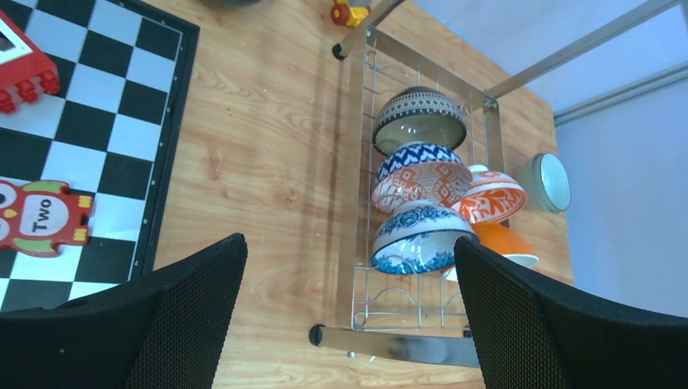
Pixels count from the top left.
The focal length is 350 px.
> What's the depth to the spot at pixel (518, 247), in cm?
40.5 cm.
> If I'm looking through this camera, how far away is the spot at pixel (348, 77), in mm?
505 mm.
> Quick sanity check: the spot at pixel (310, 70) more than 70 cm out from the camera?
No.
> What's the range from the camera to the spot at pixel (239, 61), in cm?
40.8 cm.
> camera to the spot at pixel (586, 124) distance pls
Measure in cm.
86.8 cm.
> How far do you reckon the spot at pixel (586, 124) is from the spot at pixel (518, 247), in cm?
65.6 cm.
